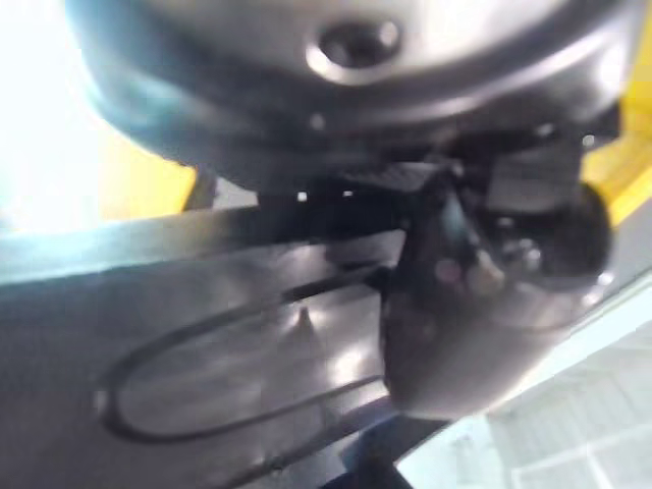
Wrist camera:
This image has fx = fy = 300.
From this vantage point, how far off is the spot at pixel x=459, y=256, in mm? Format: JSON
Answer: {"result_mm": 60}
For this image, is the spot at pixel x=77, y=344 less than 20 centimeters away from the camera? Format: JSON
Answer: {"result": true}
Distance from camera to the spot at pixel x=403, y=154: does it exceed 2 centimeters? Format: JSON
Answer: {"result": true}
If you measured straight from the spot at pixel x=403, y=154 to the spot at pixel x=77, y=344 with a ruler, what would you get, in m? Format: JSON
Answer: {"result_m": 0.092}
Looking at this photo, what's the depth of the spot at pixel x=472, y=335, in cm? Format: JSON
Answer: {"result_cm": 6.9}
